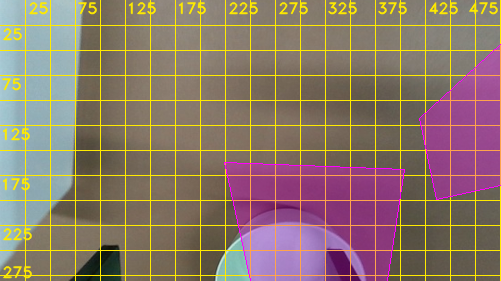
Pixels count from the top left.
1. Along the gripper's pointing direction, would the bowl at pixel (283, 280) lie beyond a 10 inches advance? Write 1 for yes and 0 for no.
0
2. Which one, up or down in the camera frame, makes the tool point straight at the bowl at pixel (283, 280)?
down
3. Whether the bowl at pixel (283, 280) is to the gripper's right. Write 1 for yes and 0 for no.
1
